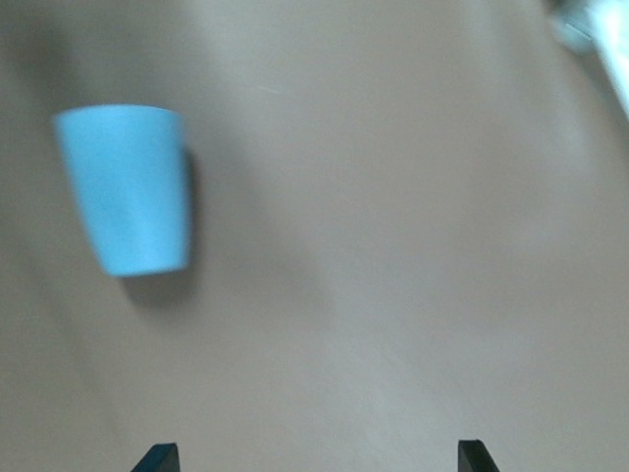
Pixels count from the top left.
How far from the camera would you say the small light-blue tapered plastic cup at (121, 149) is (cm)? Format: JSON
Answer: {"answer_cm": 30.6}
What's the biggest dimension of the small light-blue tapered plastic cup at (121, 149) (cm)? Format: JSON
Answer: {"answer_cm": 11.2}
